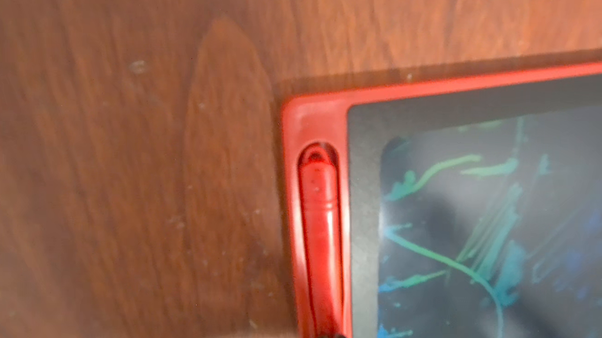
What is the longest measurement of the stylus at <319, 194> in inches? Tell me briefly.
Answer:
Roughly 2.0 inches at its longest.
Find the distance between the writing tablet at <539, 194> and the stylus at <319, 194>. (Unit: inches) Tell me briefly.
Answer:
Just about 3.0 inches.
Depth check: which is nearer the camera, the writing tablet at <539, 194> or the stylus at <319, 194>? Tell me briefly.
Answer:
the stylus
